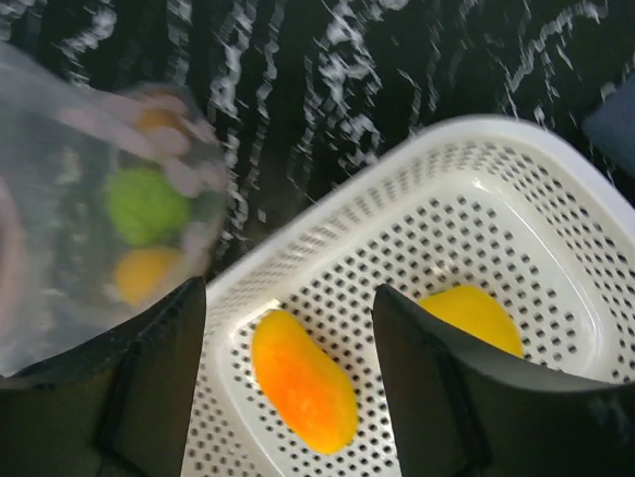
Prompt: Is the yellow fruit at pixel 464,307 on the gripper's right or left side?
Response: I'd say right.

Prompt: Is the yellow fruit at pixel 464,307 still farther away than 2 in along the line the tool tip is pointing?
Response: yes

